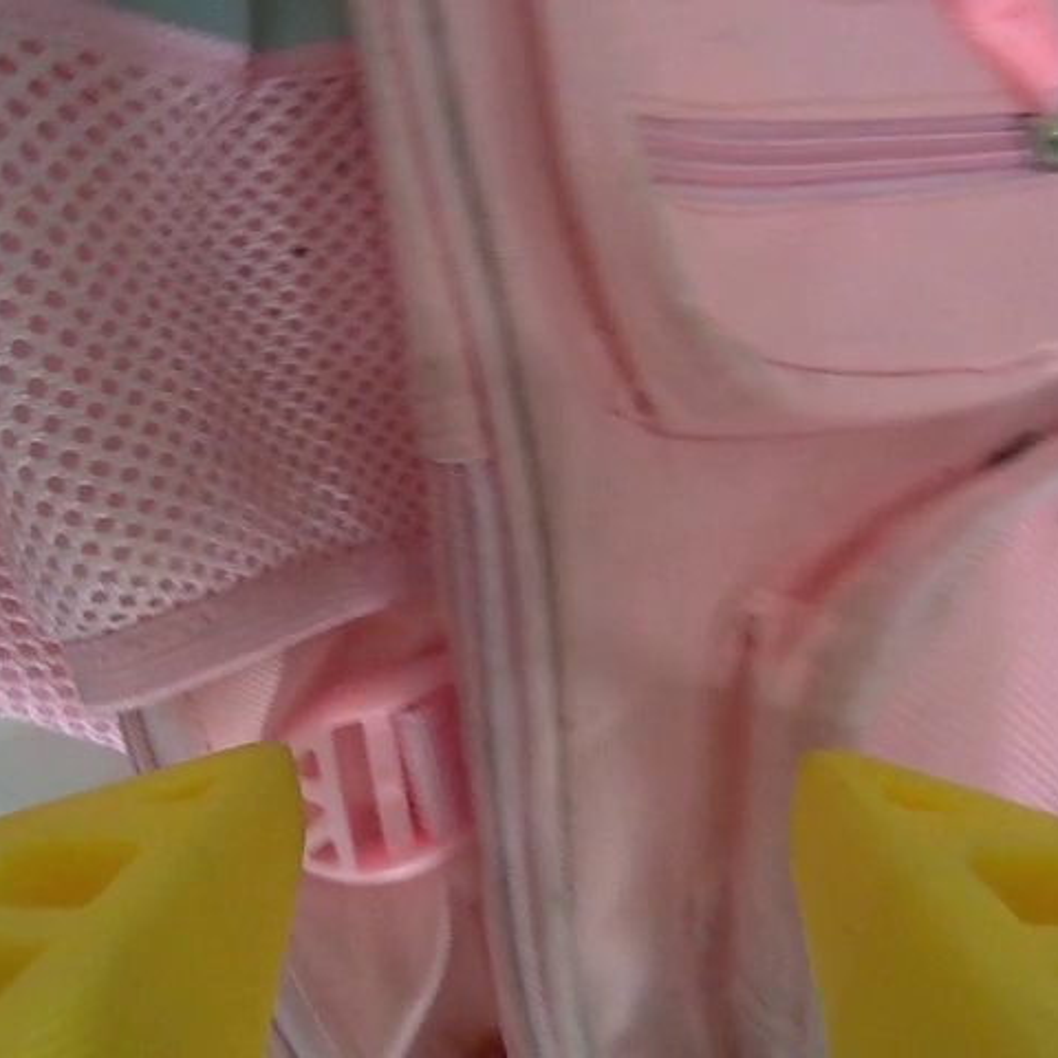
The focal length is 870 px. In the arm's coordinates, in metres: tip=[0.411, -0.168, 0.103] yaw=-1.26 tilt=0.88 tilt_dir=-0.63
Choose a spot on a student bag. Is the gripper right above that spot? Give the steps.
Student bag: pixel (832, 287)
Spot straight below the gripper: (332, 713)
Gap right in the image ≈ 0.052 m
Gap up in the image ≈ 0.063 m
Image right, in the arm's axes = (cos(yaw), sin(yaw)) = (cos(-1.26), sin(-1.26)) = (0.306, -0.952)
Image up, in the arm's axes = (-sin(yaw), cos(yaw)) = (0.952, 0.306)
Move = gap right * image right + gap up * image up = 0.052 * (0.306, -0.952) + 0.063 * (0.952, 0.306) = (0.076, -0.030) m
Goal = tip + move = (0.411, -0.168) + (0.076, -0.030) = (0.487, -0.198) m
Length of the move = sqrt(0.076^2 + (-0.030)^2) = 0.082 m
Lined up (within 0.02 m)? 0.082 >= 0.02, so no
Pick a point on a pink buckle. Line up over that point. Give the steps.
Pink buckle: pixel (378, 772)
Spot straight below the gripper: (332, 713)
Gap right in the image ≈ 0.006 m
Gap up in the image ≈ -0.009 m
Image right, in the arm's axes = (cos(yaw), sin(yaw)) = (cos(-1.26), sin(-1.26)) = (0.306, -0.952)
Image up, in the arm's axes = (-sin(yaw), cos(yaw)) = (0.952, 0.306)
Move = gap right * image right + gap up * image up = 0.006 * (0.306, -0.952) + (-0.009) * (0.952, 0.306) = (-0.007, -0.008) m
Goal = tip + move = (0.411, -0.168) + (-0.007, -0.008) = (0.404, -0.176) m
Length of the move = sqrt((-0.007)^2 + (-0.008)^2) = 0.011 m
Lined up already (within 0.02 m)? 0.011 < 0.02, so yes
